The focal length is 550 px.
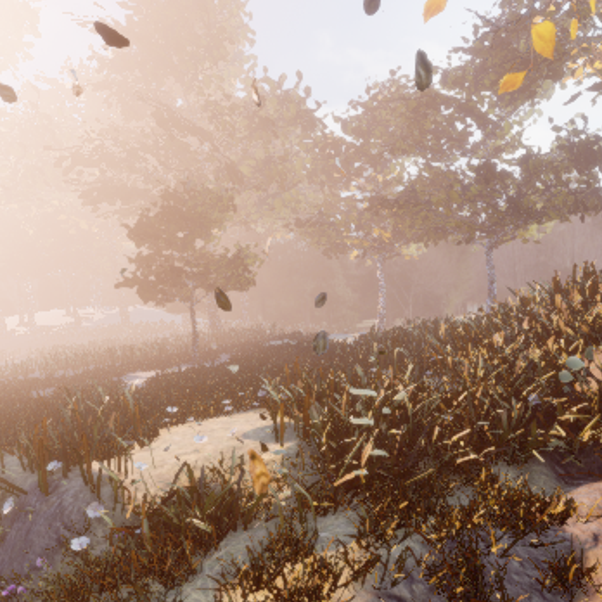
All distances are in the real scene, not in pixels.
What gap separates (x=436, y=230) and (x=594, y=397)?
30.8 m

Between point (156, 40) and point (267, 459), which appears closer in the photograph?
point (267, 459)

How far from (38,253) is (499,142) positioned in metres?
61.5

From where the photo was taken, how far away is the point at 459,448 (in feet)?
33.3

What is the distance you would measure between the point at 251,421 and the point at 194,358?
16.5 metres

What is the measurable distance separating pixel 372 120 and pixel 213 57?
1422cm

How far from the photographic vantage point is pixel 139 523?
849cm

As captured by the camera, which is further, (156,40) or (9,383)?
(156,40)

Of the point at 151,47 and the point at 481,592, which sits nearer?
the point at 481,592

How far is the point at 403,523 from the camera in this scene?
300 inches

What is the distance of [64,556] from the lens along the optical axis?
758cm

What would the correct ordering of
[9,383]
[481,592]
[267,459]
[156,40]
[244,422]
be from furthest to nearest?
[156,40], [9,383], [244,422], [267,459], [481,592]

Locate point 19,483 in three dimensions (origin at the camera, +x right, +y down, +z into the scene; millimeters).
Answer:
(-5135, 3383, 9968)

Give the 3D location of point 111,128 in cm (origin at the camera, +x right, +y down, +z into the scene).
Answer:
(-1499, -1339, 4577)

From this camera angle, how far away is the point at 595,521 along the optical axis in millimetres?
7350

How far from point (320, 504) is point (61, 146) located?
50417 mm

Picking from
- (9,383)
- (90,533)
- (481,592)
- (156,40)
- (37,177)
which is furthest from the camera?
(37,177)

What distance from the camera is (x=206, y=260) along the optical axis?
3020 centimetres

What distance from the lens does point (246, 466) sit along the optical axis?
10006 millimetres

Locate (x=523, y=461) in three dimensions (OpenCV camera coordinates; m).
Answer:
(4.00, 2.91, 9.64)

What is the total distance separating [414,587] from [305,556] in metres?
1.42

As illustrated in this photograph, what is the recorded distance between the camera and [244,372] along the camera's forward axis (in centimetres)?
1988

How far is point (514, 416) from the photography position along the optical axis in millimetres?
9847
